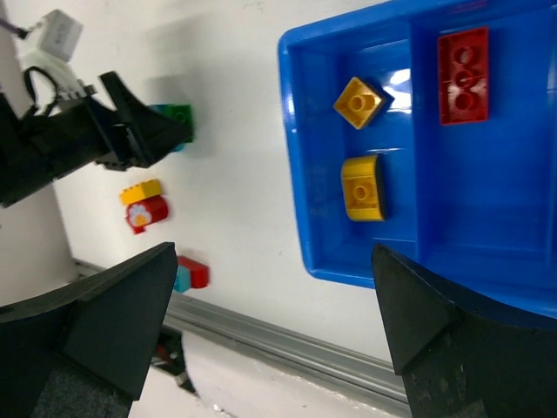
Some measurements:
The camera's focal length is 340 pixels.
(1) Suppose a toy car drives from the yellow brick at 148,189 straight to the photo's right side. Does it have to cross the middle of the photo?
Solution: yes
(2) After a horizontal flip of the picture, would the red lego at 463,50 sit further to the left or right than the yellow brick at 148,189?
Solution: left
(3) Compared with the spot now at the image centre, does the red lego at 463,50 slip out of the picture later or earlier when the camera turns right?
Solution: later
